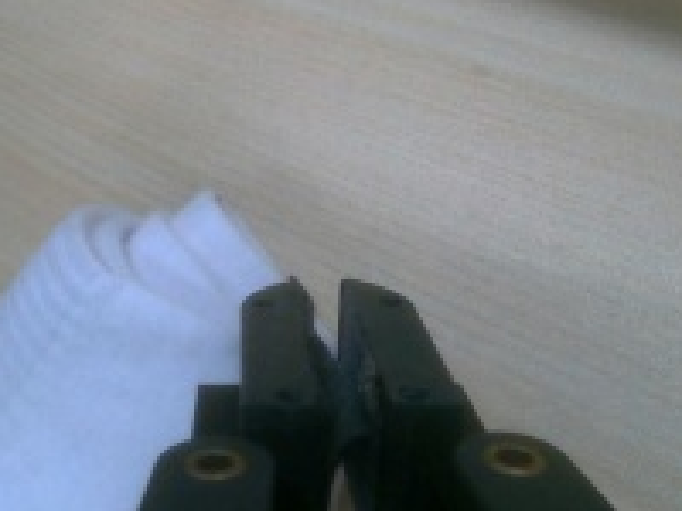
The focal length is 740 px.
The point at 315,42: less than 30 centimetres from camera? Yes
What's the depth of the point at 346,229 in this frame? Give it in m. 0.144
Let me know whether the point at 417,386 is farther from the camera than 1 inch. Yes
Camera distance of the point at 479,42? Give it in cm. 14.7
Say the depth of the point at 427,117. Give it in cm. 14.6
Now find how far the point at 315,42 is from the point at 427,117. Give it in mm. 32
